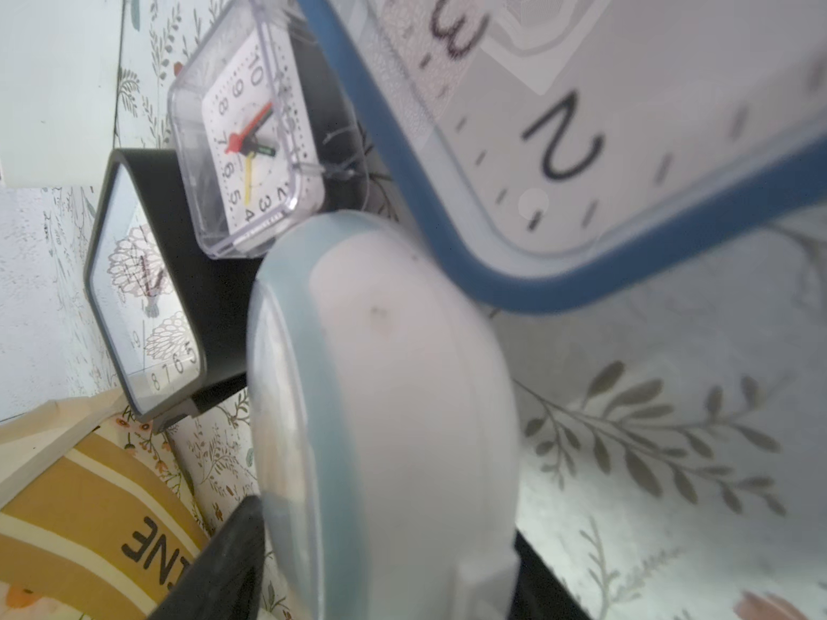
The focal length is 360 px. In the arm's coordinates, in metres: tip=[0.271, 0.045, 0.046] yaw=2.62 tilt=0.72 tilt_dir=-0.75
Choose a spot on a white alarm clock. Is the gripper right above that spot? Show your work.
White alarm clock: at (592, 135)
Where the gripper would land: (445, 444)
Error right in the image ≈ 0.035 m
Error up in the image ≈ 0.084 m
Image right, in the arm's axes = (cos(yaw), sin(yaw)) = (cos(2.62), sin(2.62)) = (-0.867, 0.498)
Image up, in the arm's axes = (-sin(yaw), cos(yaw)) = (-0.498, -0.867)
Move = error right × image right + error up × image up = 0.035 × (-0.867, 0.498) + 0.084 × (-0.498, -0.867) = (-0.072, -0.055) m
Goal = tip + move = (0.271, 0.045) + (-0.072, -0.055) = (0.199, -0.010) m
Distance to move = √((-0.072)² + (-0.055)²) = 0.091 m
Lined up (within 0.02 m)? 0.091 ≥ 0.02, so no
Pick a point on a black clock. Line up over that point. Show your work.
Black clock: at (157, 335)
Where the gripper would land: (445, 444)
Error right in the image ≈ -0.160 m
Error up in the image ≈ 0.005 m
Image right, in the arm's axes = (cos(yaw), sin(yaw)) = (cos(2.62), sin(2.62)) = (-0.867, 0.498)
Image up, in the arm's axes = (-sin(yaw), cos(yaw)) = (-0.498, -0.867)
Move = error right × image right + error up × image up = -0.160 × (-0.867, 0.498) + 0.005 × (-0.498, -0.867) = (0.136, -0.084) m
Goal = tip + move = (0.271, 0.045) + (0.136, -0.084) = (0.407, -0.039) m
Distance to move = √(0.136² + (-0.084)²) = 0.160 m
Lined up before moving (within 0.02 m)? 0.160 ≥ 0.02, so no
